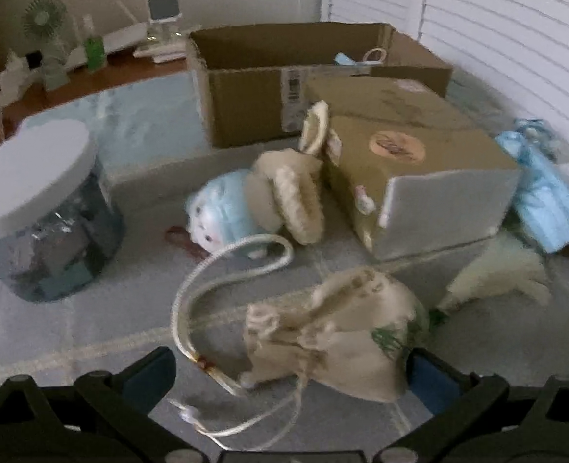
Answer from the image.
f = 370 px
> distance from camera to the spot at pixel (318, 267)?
0.202 m
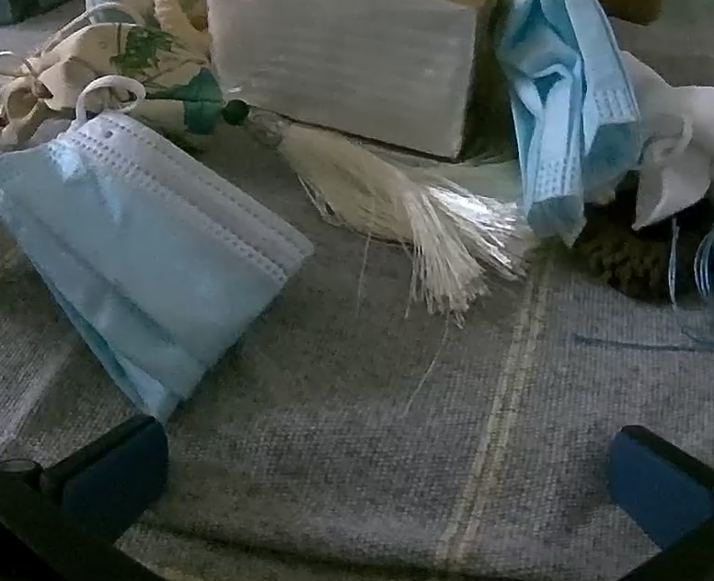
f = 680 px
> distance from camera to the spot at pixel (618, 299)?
0.182 m
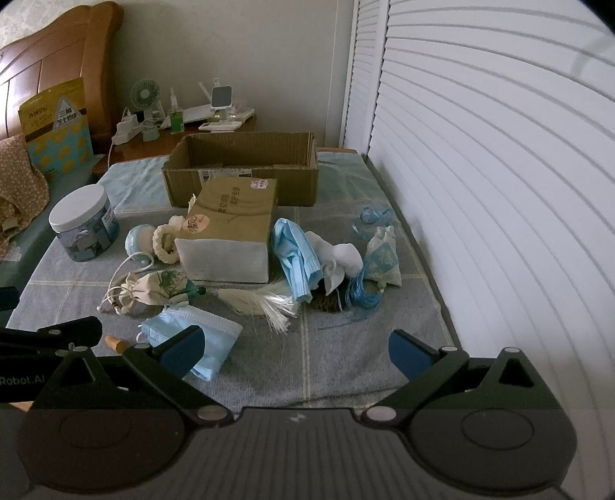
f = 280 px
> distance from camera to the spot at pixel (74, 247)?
0.309 m
